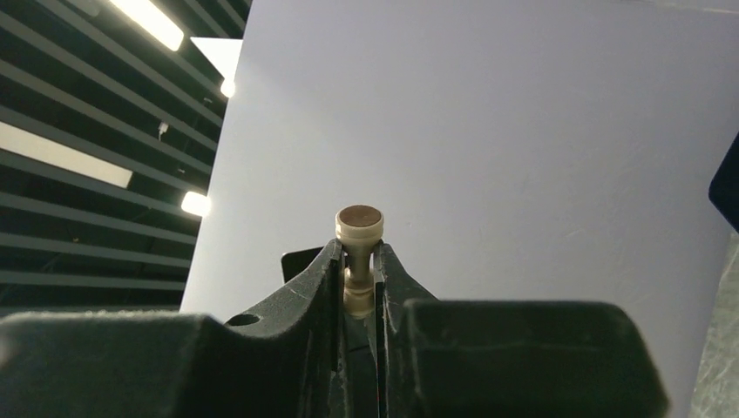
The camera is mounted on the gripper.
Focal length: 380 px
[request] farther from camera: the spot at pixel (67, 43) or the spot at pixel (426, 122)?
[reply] I'd go with the spot at pixel (67, 43).
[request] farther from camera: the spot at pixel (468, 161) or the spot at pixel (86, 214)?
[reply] I'd go with the spot at pixel (86, 214).
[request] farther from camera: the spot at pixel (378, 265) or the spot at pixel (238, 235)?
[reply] I'd go with the spot at pixel (238, 235).
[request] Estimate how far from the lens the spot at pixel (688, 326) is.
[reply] Its depth is about 48.7 cm.
